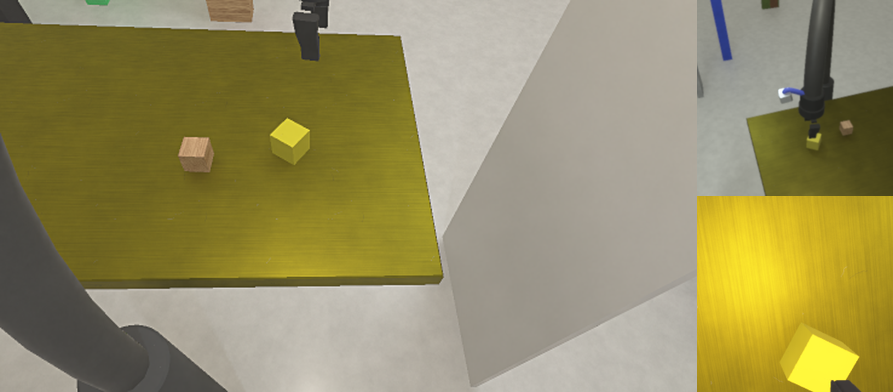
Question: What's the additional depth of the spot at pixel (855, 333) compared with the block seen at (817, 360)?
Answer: 1.8in

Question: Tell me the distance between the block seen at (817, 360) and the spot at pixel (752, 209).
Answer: 5.2in

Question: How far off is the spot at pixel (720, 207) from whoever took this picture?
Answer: 10.6in

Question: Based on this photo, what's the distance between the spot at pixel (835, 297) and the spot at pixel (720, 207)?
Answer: 4.8in

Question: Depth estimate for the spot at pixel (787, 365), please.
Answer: 10.8in

